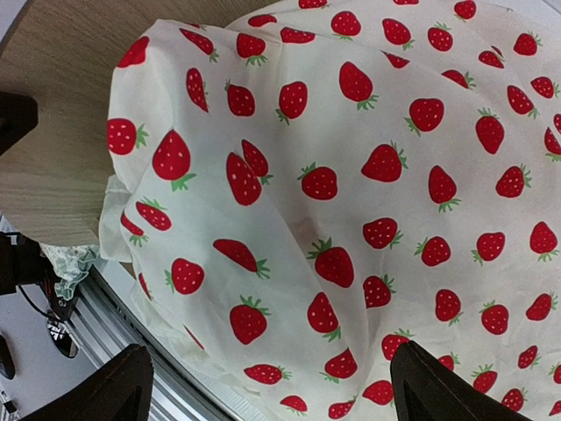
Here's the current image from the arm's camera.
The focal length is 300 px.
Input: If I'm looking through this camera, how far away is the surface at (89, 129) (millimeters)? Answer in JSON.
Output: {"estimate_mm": 166}
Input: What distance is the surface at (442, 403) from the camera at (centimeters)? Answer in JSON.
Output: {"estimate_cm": 6.2}
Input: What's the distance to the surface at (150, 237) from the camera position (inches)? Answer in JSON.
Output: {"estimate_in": 4.7}
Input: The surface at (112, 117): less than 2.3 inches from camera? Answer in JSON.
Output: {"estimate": false}
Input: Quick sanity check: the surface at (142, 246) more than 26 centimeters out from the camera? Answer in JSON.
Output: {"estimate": false}
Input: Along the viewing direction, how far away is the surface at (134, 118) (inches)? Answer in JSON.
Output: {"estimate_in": 3.9}
